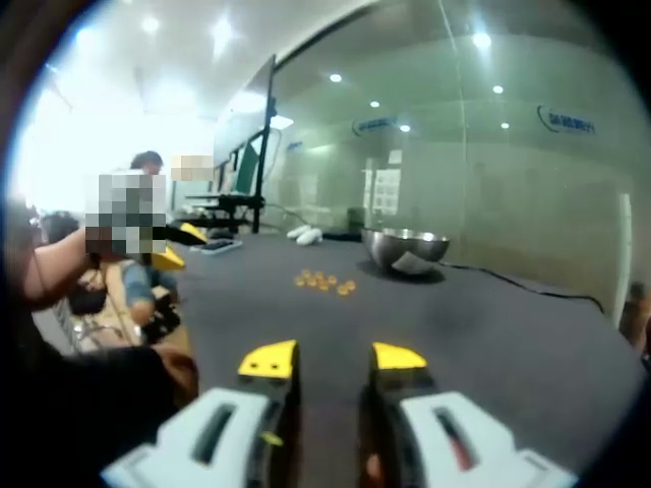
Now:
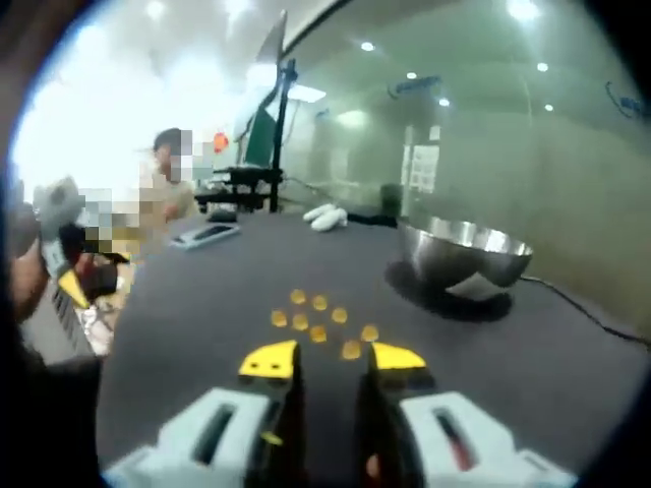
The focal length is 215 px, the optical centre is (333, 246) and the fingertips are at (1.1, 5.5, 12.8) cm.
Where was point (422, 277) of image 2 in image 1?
[380, 264]
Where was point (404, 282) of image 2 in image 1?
[376, 281]
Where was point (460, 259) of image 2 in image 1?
[399, 246]
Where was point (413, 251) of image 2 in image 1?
[372, 246]
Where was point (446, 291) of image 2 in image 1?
[392, 268]
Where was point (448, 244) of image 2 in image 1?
[392, 238]
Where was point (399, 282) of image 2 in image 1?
[373, 282]
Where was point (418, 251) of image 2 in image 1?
[375, 246]
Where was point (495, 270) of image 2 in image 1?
[422, 250]
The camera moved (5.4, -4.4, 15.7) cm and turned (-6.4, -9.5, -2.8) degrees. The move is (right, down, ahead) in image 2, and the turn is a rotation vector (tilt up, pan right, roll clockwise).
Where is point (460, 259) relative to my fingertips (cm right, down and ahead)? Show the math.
Match in image 1: (399, 246)
Lens distortion: significant, but it mostly cancels in the depth
Corrected for the turn = (399, 246) rotated by (6.4, 9.5, 2.8) degrees = (442, 225)
Parallax in y = 225 - 259 = -34 px
Pixels from centre = 225 - 246 = -21 px
Depth = (focal length * move down - pixels from centre * move ahead) / parallax = (215 * (-4.4) - (-21) * 15.7) / (-34) = (-946 - (-329.7)) / (-34) = -616.3 / (-34) = 18.1 cm
Right of the camera ≈ 12.2 cm
Down from the camera ≈ 1.3 cm
From the fingertips = (right, down, depth) - fingertips = (12.2, 1.3, 18.1) - (1.1, 5.5, 12.8) = (11.1, -4.2, 5.3) cm
Is that point where the fingertips would close? no
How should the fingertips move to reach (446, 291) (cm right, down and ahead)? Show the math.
Match in image 1: (392, 268)
Lens distortion: significant, but it mostly cancels in the depth
Corrected for the turn = (392, 268) rotated by (6.4, 9.5, 2.8) degrees = (431, 248)
Parallax in y = 248 - 291 = -43 px
Pixels from centre = 248 - 246 = 2 px
Depth = (focal length * move down - pixels from centre * move ahead) / parallax = (215 * (-4.4) - 2 * 15.7) / (-43) = (-946 - 31.4) / (-43) = -977.4 / (-43) = 22.7 cm
Right of the camera ≈ 13.4 cm
Down from the camera ≈ 5.4 cm
From the fingertips = (right, down, depth) - fingertips = (13.4, 5.4, 22.7) - (1.1, 5.5, 12.8) = (12.3, -0.1, 9.9) cm
Is that point where the fingertips would close? no
